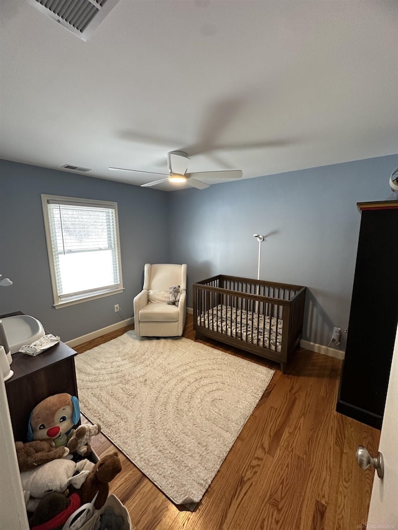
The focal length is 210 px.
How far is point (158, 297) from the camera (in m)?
3.385
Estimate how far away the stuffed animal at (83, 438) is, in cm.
117.6
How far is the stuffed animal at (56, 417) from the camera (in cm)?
112.6
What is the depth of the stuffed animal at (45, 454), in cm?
100.8
